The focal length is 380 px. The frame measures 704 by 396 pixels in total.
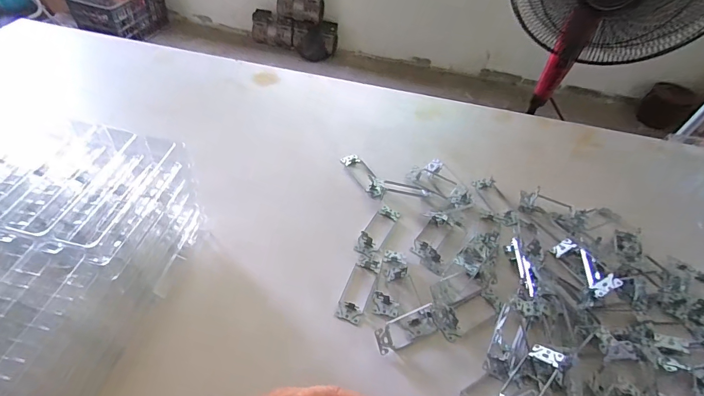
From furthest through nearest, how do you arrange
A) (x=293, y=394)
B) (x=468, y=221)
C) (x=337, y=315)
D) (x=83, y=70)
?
(x=83, y=70) → (x=468, y=221) → (x=337, y=315) → (x=293, y=394)

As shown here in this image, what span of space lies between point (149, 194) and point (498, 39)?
2.405m

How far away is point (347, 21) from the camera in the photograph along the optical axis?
8.833 feet

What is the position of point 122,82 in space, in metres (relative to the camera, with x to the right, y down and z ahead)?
(-0.485, -0.242, 0.775)

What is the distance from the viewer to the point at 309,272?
0.548 metres

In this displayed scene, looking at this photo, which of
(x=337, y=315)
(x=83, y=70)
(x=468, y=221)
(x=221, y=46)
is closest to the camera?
(x=337, y=315)

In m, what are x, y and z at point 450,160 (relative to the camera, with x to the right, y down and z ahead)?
(0.188, -0.070, 0.751)

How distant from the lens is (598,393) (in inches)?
18.72

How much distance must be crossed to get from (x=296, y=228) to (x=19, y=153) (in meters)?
0.452

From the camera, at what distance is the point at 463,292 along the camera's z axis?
21.68 inches

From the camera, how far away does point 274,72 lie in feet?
3.016

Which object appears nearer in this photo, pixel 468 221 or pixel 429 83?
pixel 468 221

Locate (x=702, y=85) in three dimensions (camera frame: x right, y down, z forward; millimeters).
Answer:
(1751, -559, 2063)

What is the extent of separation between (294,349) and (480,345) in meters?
0.237

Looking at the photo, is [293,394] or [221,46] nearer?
[293,394]

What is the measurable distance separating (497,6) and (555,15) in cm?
150.5

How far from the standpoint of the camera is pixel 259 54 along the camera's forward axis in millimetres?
2576

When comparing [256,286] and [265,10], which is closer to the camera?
[256,286]

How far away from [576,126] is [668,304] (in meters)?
0.455

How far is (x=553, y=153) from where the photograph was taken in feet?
2.650

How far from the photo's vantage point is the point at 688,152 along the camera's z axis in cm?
81.6

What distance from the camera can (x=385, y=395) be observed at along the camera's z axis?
1.462 feet

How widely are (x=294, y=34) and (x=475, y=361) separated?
244.9 cm
